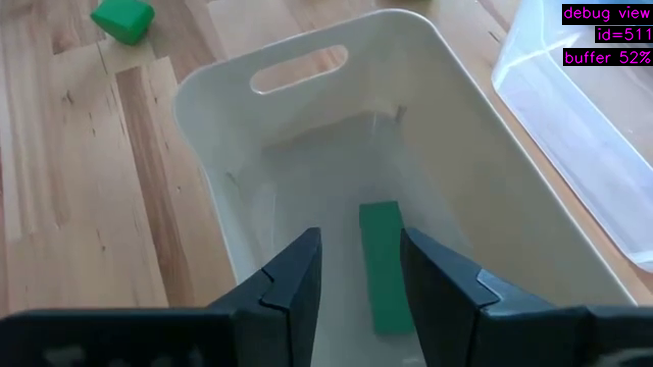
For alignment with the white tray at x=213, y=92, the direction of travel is left.
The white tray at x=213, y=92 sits 0.173 metres from the camera.
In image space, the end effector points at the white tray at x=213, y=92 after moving up.
